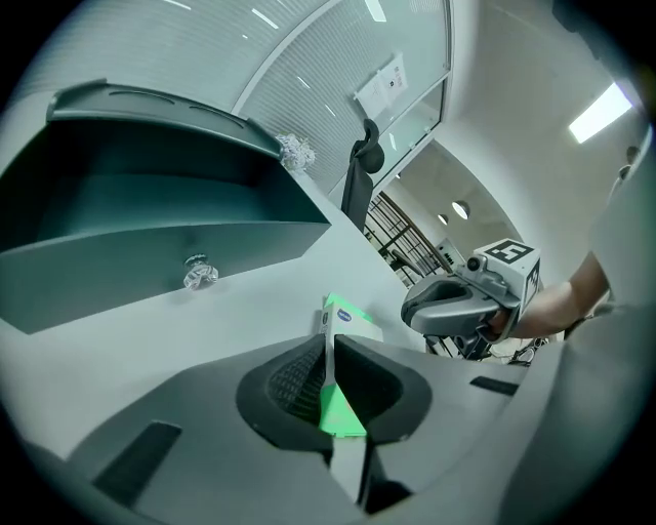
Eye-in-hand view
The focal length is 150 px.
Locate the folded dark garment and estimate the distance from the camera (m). The camera can't see the folded dark garment from here.
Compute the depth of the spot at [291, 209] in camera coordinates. 0.177 m.
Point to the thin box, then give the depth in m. [343, 317], 0.136 m
